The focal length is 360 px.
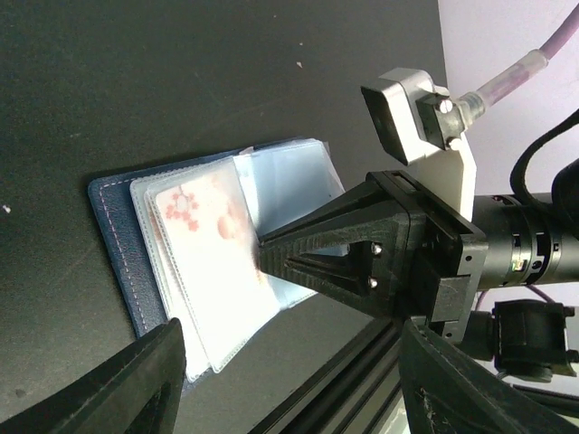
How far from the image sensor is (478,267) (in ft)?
0.52

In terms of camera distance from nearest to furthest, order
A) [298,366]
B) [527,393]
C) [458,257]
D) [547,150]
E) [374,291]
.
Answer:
1. [458,257]
2. [374,291]
3. [298,366]
4. [547,150]
5. [527,393]

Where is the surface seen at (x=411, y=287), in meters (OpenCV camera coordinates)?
(0.064, 0.035, 0.187)

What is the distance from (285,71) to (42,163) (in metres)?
0.17

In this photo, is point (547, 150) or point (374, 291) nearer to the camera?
point (374, 291)

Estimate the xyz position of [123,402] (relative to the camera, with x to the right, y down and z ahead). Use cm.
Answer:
(-3.0, 3.3, 6.3)

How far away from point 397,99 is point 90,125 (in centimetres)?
13.0

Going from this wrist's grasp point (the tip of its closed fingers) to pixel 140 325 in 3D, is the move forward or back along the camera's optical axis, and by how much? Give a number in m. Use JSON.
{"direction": "forward", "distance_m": 0.053}

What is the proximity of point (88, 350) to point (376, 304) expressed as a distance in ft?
0.45

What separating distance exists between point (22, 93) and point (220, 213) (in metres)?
0.09

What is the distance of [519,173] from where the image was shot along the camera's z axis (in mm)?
192

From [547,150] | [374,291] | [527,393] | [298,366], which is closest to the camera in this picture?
[374,291]

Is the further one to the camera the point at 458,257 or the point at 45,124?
the point at 458,257

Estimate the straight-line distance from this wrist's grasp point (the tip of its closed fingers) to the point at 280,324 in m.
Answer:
0.14

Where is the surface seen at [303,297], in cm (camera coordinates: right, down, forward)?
(0.8, 4.8, 22.1)

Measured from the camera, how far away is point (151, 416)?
3.14 inches

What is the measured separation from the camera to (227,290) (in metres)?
0.18

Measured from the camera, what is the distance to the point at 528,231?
0.609 feet

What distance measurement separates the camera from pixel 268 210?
0.20 m

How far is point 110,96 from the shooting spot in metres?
0.15

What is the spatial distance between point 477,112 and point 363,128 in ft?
0.65

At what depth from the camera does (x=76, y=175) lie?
134mm

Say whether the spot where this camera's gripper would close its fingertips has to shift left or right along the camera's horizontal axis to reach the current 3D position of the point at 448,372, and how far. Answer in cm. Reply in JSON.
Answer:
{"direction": "right", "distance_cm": 2.9}

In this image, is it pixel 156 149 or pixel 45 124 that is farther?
pixel 156 149

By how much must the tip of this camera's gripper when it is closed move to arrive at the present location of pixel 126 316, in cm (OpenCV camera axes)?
(-6.9, 0.7, 5.1)

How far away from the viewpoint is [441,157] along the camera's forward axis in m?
0.17

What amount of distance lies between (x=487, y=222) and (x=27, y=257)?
204mm
